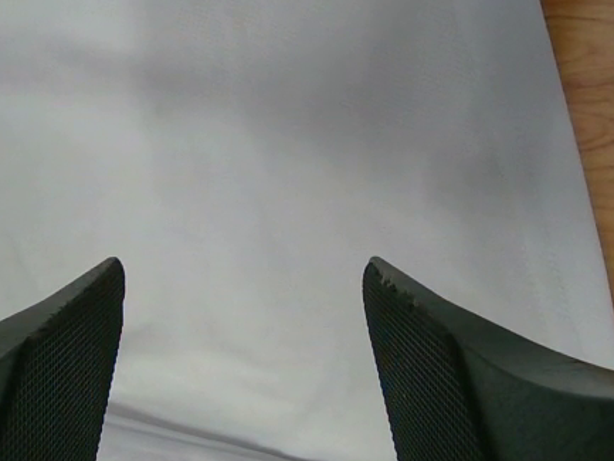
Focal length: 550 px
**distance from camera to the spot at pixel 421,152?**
The distance between the lens and the spot at pixel 421,152 is 0.170 meters.

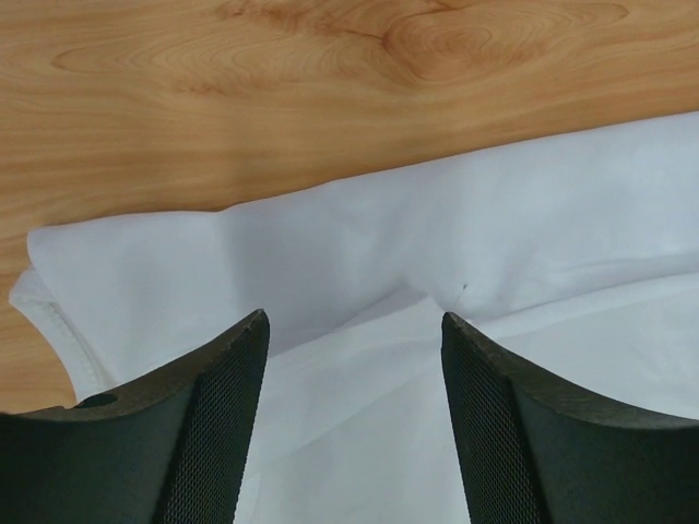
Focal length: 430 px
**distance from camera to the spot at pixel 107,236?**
The distance between the lens and the spot at pixel 107,236 is 0.196 meters.

